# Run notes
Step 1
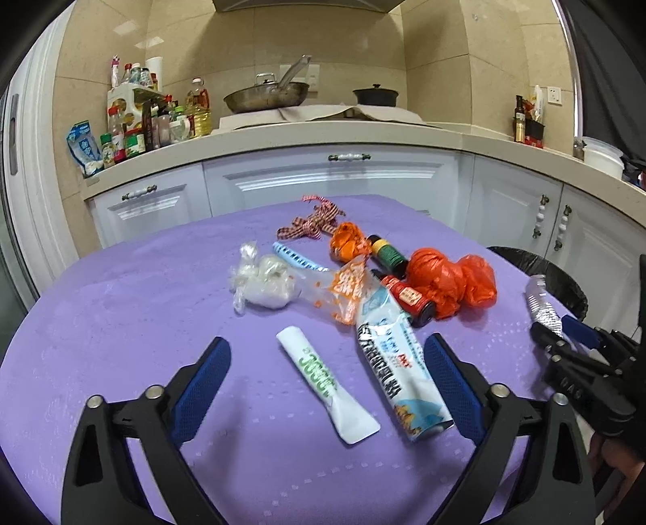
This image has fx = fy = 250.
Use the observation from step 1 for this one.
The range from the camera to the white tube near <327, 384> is 5.4 inches.
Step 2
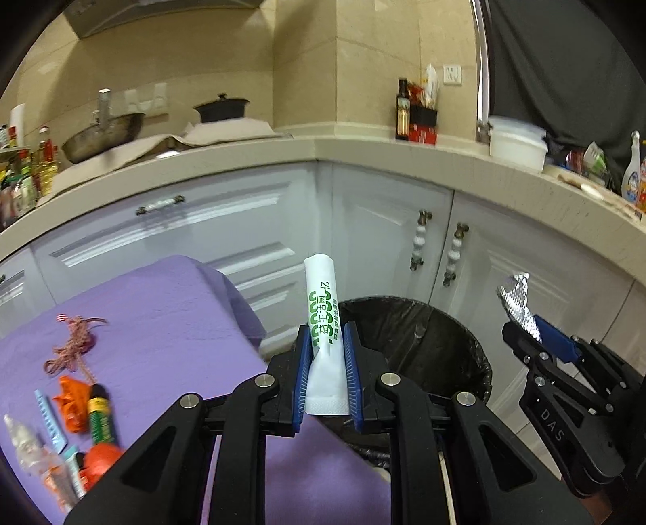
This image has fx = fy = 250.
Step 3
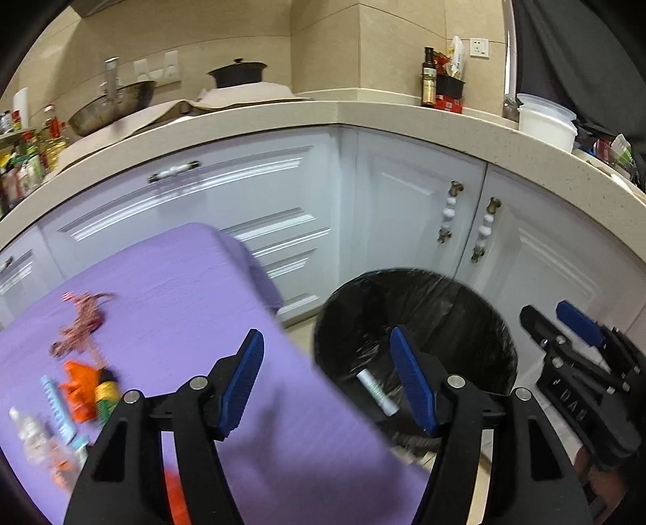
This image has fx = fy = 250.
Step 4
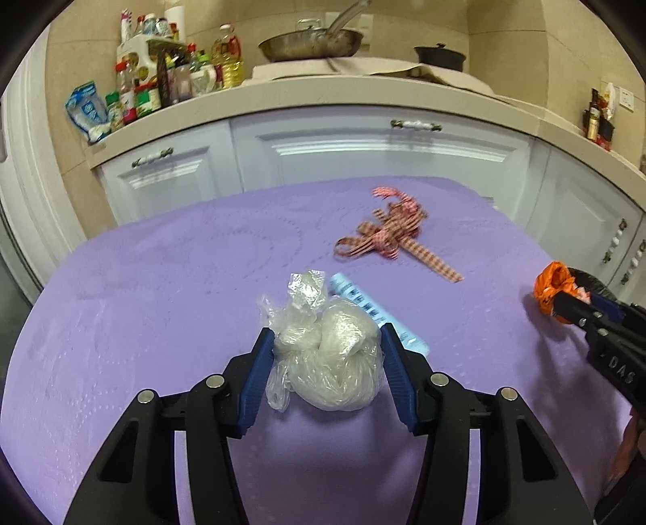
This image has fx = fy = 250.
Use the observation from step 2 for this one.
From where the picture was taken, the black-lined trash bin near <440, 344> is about 14.4 inches away.
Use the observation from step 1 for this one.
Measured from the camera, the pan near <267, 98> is 25.0 inches away.
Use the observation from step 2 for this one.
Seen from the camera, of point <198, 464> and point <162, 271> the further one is point <162, 271>.
